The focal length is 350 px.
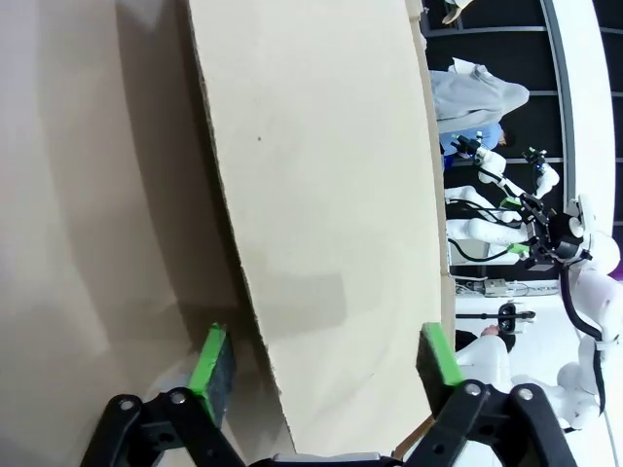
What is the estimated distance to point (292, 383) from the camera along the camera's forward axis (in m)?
0.139

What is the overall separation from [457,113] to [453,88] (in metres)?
0.220

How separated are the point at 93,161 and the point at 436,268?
0.623 ft

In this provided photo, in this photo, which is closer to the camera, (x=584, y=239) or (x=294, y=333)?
(x=294, y=333)

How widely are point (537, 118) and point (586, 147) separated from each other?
28.89 inches

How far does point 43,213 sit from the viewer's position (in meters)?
0.093

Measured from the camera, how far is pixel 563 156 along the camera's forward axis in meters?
3.499

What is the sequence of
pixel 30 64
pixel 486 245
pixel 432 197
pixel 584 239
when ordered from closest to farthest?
pixel 30 64 → pixel 432 197 → pixel 584 239 → pixel 486 245

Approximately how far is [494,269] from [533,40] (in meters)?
3.197

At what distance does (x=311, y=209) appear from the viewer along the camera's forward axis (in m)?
0.135

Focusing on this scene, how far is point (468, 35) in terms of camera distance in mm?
3399

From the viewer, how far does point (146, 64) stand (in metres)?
0.131

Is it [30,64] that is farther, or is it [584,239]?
[584,239]

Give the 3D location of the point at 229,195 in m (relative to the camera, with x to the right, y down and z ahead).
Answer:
(-0.026, -0.014, 0.111)

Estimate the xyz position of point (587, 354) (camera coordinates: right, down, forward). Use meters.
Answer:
(0.681, 0.285, 0.644)

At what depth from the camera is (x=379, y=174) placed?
160mm

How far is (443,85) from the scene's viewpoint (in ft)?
8.411

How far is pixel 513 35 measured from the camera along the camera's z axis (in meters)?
3.156

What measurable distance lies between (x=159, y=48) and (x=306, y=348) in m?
0.151

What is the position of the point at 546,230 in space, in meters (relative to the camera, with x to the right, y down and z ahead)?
(0.450, -0.017, 0.570)

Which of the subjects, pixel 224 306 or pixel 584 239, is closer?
pixel 224 306

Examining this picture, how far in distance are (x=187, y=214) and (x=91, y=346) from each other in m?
0.076

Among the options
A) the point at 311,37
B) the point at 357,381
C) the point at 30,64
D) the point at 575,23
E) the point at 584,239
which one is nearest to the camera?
the point at 30,64
